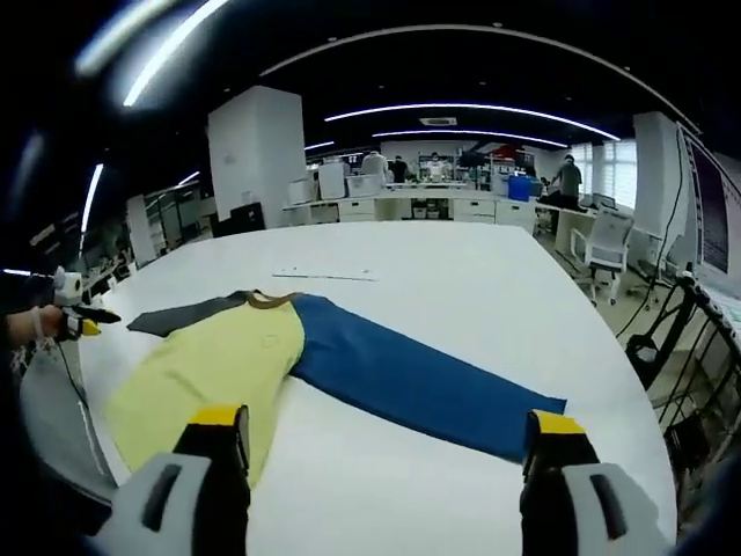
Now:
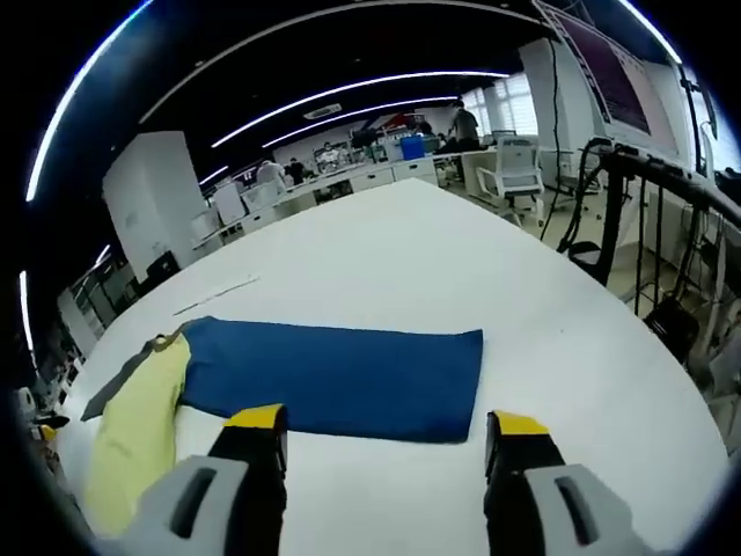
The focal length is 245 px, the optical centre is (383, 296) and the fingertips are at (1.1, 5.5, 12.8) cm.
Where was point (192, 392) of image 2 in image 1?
[308, 368]
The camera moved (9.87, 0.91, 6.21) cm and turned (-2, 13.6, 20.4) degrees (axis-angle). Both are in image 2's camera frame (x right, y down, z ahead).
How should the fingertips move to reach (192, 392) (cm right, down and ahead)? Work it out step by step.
Match in image 1: (308, 368)
Lens distortion: too large to triangulate
Estimated depth: about 20.2 cm
Right of the camera: about -22.0 cm
Down from the camera: about 11.0 cm
Offset = (right, down, depth) - fingertips = (-22.0, 11.0, 20.2) - (1.1, 5.5, 12.8) = (-23.1, 5.5, 7.4) cm
Between the fingers? no
